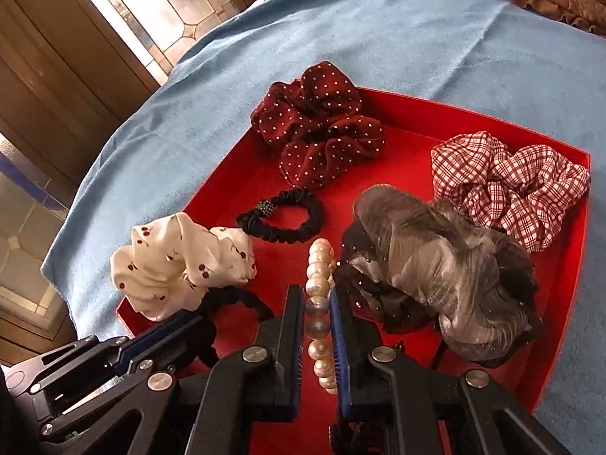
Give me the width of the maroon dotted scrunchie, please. 7.0 centimeters.
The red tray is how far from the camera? 13.1 centimeters.
